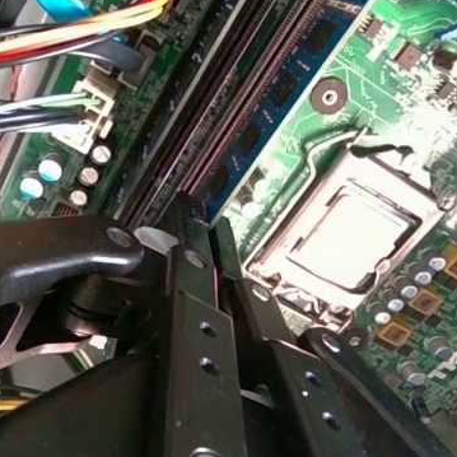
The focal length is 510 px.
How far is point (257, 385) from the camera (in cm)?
10.3
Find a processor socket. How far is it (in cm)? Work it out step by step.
Pixel: (355, 228)
Edge pixels: (296, 288), (401, 173)
Size in the image = √((401 - 296)² + (288 - 173)²) = 156 px
Physical size ≈ 5.6 cm
Distance = focal length × physical size / size in the image = 510 × 5.6 / 156 = 18.3 cm
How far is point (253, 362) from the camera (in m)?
0.107
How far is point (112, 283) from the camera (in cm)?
11.1
